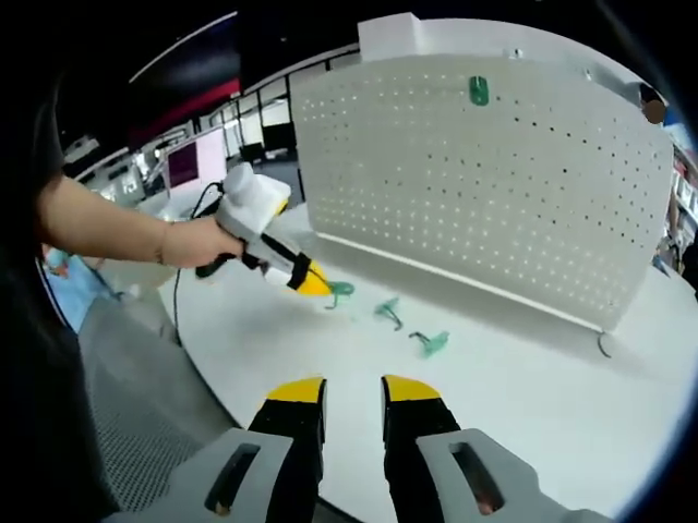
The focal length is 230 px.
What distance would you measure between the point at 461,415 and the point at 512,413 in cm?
6.6

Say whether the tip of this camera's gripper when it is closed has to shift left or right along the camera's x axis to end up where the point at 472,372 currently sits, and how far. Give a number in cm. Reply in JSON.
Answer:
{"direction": "right", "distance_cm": 13.7}

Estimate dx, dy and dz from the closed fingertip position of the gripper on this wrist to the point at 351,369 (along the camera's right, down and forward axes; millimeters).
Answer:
(-13, 67, 137)

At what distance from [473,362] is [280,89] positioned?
5.160 metres

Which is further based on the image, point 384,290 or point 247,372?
point 384,290

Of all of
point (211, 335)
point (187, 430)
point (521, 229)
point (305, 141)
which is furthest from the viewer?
point (305, 141)

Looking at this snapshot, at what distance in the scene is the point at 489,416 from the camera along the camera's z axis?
0.186 meters

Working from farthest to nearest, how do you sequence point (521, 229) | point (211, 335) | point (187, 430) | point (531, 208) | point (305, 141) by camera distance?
point (305, 141) → point (211, 335) → point (521, 229) → point (531, 208) → point (187, 430)

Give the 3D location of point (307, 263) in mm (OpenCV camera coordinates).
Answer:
(-62, -9, 307)

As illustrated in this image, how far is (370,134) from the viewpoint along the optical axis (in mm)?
341

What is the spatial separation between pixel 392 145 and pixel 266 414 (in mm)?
378

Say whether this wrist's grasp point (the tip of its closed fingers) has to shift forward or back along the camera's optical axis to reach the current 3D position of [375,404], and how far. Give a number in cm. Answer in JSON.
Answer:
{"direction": "forward", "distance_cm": 9.6}

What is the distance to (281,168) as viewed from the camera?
2171mm

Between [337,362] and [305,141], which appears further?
[305,141]

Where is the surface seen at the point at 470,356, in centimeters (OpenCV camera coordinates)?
(15.2, 11.3, 25.7)

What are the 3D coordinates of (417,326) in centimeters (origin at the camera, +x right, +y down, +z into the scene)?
(9.0, 8.0, 31.2)

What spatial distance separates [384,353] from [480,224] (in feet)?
0.779

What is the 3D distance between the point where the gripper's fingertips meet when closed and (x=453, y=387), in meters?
0.167

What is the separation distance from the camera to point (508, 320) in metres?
0.293

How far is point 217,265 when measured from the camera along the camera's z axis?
478mm

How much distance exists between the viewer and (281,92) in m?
3.456

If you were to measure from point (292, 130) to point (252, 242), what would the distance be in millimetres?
3041

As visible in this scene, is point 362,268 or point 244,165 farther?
point 362,268

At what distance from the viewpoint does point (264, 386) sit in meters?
0.246

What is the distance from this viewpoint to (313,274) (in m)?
0.306

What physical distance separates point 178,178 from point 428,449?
1.059 metres

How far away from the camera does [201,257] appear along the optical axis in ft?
0.767
